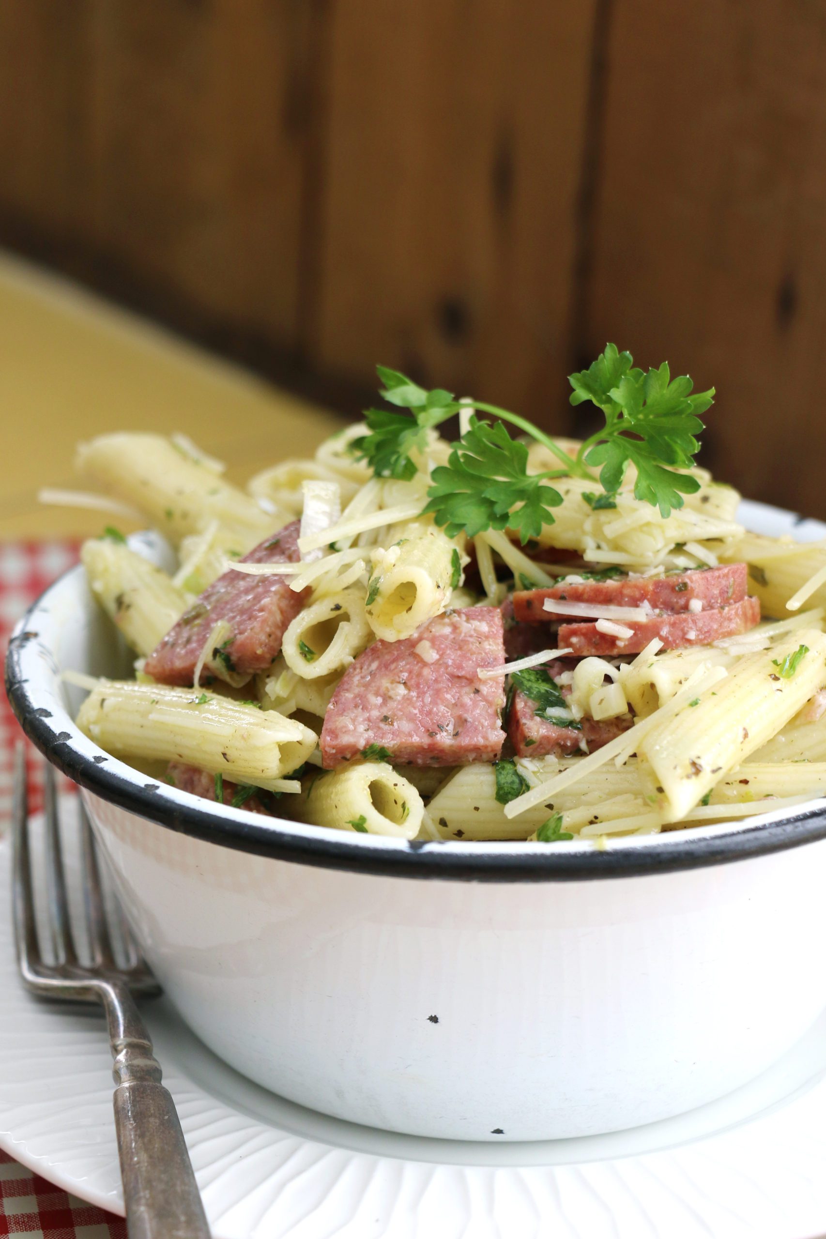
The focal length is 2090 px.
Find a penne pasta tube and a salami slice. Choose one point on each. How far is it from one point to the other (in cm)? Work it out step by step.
Penne pasta tube: pixel (196, 730), depth ≈ 34.7 cm
Salami slice: pixel (640, 591), depth ≈ 35.5 cm
Gap across the image ≈ 7.8 cm
Depth gap = 35.5 − 34.7 = 0.8 cm
Total distance = √(gap across the image² + depth gap²) = √(7.8² + 0.8²) = 7.8 cm
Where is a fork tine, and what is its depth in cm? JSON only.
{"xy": [22, 872], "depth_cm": 40.6}
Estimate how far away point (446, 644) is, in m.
0.349
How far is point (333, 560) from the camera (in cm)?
35.6
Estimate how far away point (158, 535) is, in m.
0.442
